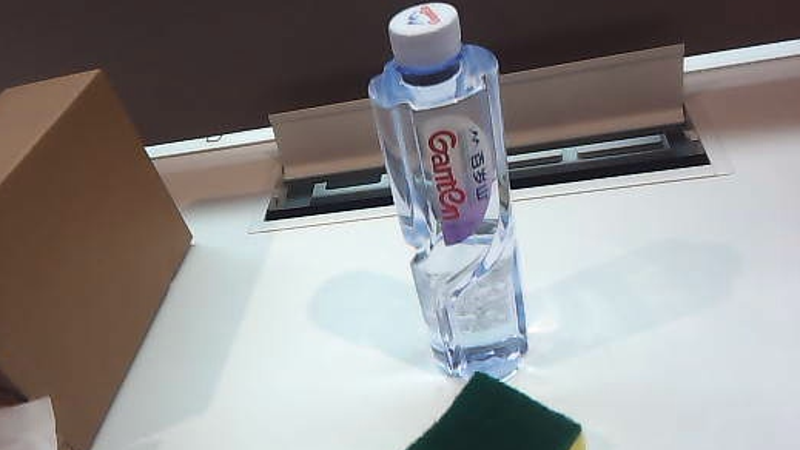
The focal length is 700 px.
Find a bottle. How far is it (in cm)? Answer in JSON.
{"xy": [435, 94], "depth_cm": 31.9}
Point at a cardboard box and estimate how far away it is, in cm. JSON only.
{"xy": [8, 285], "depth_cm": 42.3}
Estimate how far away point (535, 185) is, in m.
0.582
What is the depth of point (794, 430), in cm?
37.2
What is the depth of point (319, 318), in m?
0.527
